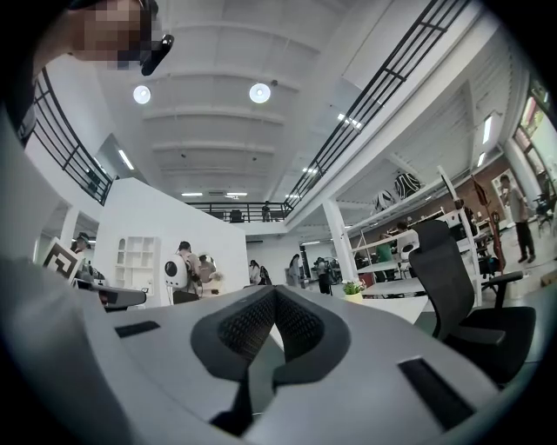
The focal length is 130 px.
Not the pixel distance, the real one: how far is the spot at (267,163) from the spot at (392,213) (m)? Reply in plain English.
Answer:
6.11 m
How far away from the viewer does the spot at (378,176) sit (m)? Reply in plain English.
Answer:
2.59 m.
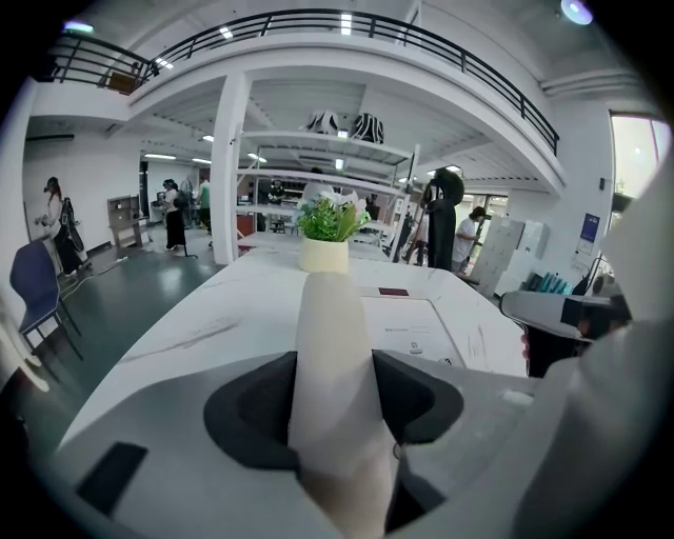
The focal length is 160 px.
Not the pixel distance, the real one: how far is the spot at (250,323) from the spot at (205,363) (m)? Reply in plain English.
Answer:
0.08 m
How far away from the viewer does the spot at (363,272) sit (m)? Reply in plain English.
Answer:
0.42 m.
